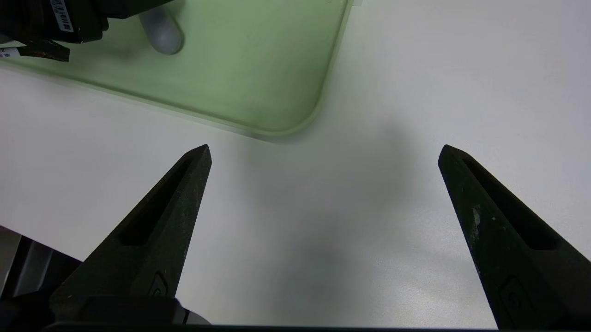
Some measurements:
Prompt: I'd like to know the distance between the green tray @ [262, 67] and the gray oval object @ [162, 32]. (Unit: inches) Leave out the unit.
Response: 3.1

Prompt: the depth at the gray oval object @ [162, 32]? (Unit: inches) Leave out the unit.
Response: 8.8

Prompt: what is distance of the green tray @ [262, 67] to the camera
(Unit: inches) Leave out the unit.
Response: 8.9

